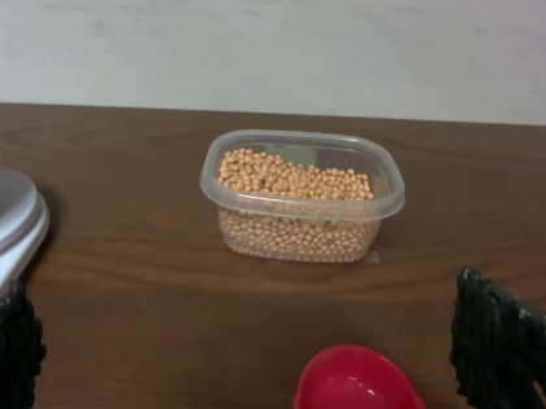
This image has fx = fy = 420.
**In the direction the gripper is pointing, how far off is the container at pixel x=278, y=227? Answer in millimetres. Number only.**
207

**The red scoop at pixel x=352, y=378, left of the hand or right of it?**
right

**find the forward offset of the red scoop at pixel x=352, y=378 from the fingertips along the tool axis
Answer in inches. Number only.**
3.9

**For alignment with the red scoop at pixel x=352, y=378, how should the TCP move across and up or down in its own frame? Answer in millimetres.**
right 67, down 137

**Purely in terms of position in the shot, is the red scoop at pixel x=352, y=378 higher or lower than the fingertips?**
lower

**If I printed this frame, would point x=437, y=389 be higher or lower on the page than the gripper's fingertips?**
lower

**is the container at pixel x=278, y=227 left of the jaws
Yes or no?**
no

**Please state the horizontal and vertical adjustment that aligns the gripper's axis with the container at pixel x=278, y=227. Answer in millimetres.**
right 32, down 101

